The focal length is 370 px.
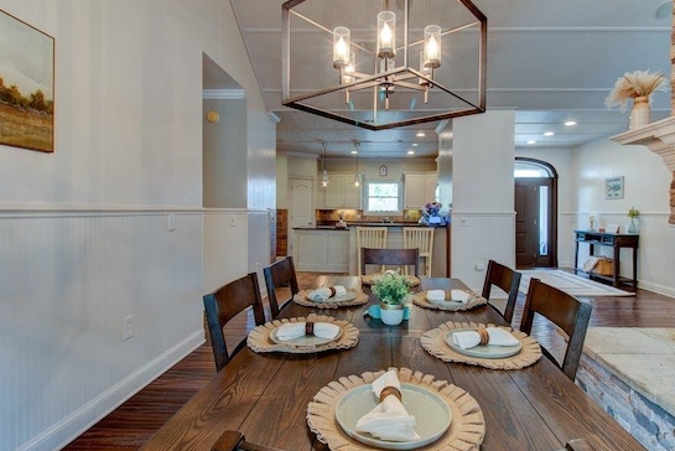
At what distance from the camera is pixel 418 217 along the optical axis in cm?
885

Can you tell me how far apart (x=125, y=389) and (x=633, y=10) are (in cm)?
517

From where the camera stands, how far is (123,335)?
2.25m

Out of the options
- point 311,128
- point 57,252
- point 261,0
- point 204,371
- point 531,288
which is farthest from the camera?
point 311,128

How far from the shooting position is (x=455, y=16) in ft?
11.9

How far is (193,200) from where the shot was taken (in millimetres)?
3062

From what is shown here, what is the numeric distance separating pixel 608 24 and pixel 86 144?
14.8ft

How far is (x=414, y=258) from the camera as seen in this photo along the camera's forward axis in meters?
2.46

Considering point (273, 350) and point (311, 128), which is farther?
point (311, 128)

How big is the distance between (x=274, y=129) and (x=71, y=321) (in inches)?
154

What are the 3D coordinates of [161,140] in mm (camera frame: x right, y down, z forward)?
(-1207, -584, 2604)

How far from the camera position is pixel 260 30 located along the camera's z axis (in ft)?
12.8

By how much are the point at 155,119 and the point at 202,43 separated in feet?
3.34

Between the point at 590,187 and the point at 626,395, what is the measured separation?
6.25 m

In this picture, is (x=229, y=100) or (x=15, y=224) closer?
(x=15, y=224)

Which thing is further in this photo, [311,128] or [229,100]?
[311,128]

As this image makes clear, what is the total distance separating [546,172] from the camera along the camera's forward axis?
7469 mm

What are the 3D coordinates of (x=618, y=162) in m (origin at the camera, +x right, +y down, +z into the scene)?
(4.67, -1.04, 5.84)

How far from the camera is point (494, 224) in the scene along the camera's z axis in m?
4.69

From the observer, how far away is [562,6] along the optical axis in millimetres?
3413

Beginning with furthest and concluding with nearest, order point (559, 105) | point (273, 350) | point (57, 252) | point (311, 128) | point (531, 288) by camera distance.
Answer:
point (311, 128), point (559, 105), point (57, 252), point (531, 288), point (273, 350)

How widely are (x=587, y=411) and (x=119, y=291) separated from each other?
2.34 m

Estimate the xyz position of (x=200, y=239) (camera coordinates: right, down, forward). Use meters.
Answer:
(-1.16, 0.12, 3.17)
